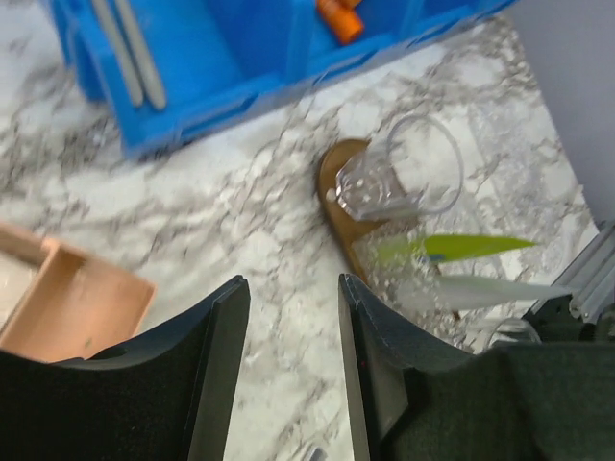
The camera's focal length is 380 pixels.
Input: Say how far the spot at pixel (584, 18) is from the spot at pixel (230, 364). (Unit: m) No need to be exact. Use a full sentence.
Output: The 3D distance between the spot at pixel (584, 18) and the spot at pixel (230, 364) comes to 0.73 meters.
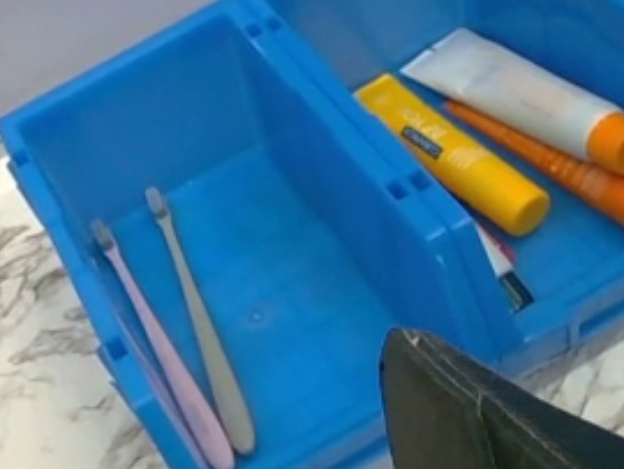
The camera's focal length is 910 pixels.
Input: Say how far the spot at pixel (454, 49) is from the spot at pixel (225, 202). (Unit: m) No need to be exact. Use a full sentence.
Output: The 3D distance between the spot at pixel (454, 49) and the spot at pixel (225, 202) comes to 0.17 meters.
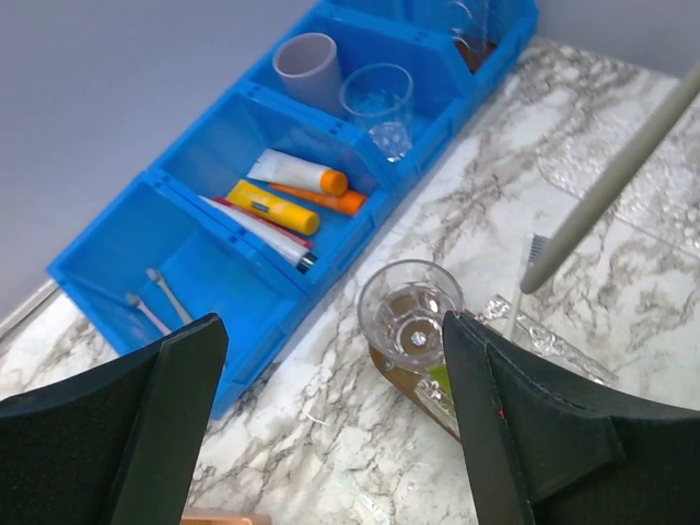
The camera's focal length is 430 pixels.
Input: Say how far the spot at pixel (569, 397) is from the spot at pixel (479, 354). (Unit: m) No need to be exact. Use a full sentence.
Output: The 3D distance between the spot at pixel (569, 397) and the spot at pixel (479, 354) comes to 0.03 meters.
